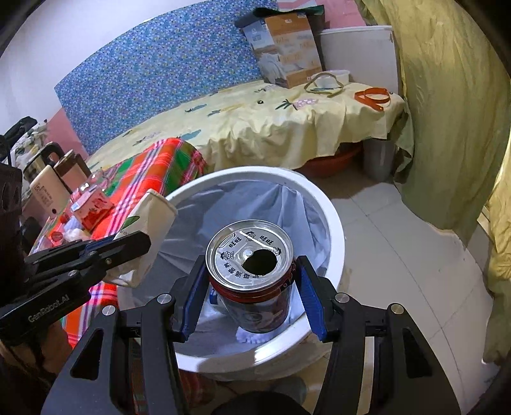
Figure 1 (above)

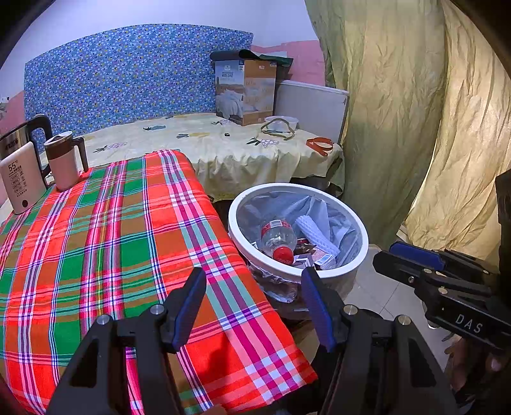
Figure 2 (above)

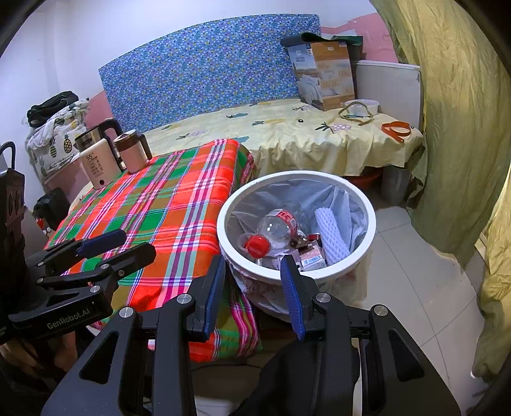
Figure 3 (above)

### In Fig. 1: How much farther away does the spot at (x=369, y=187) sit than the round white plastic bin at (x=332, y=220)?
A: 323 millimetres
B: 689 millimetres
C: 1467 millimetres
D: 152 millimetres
B

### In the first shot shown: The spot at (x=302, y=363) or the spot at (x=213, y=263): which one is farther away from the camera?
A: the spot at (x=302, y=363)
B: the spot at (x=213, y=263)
A

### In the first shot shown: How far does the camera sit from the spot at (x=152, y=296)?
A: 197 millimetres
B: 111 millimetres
A

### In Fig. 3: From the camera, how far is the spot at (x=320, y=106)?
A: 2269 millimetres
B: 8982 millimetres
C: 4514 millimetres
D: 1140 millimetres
D

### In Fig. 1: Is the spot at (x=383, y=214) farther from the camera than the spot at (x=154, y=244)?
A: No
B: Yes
B

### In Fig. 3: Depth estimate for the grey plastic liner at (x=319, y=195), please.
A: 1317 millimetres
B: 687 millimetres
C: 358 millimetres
C

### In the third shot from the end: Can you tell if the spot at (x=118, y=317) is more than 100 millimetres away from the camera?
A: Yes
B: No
B

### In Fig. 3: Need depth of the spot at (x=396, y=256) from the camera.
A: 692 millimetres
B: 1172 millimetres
A

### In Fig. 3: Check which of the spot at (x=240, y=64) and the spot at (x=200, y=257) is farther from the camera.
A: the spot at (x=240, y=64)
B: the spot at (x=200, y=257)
A

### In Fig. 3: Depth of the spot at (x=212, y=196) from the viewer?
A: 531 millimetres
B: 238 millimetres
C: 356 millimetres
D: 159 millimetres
C

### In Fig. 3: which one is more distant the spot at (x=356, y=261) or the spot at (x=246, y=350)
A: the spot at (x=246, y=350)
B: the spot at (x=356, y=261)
A

